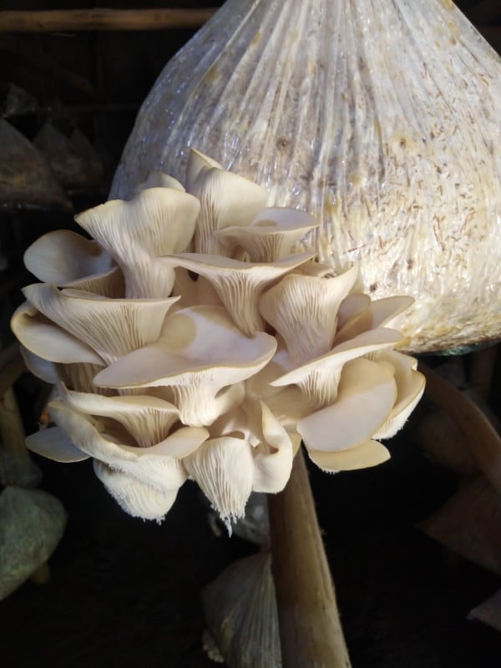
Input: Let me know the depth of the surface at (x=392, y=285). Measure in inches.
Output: 18.1 in.
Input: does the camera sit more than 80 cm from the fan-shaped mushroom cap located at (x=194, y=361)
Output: No.
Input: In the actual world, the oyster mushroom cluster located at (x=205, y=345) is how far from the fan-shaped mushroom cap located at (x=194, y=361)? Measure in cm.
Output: 1.2 cm.
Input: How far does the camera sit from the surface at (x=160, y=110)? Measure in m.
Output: 0.492 m.
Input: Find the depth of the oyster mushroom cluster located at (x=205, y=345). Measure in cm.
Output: 37.7 cm.
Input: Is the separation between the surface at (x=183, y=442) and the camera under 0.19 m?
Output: No.
